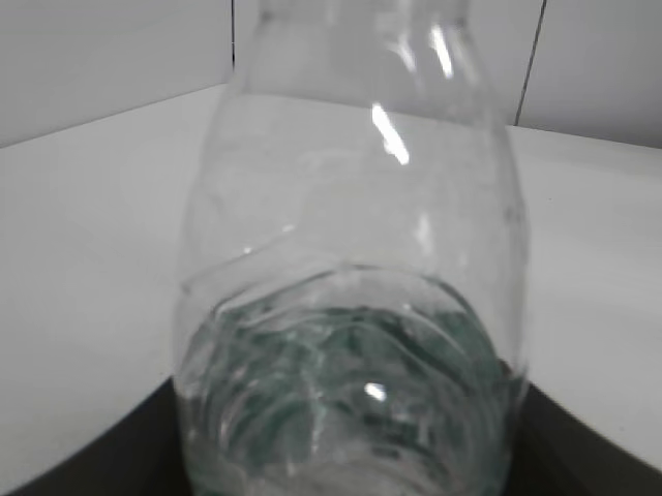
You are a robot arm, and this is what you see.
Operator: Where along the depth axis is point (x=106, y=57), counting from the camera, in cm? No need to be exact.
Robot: 50cm.
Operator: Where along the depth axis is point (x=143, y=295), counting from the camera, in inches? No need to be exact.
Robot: 10in.
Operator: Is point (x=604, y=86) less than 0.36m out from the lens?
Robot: No.
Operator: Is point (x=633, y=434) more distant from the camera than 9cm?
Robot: Yes.
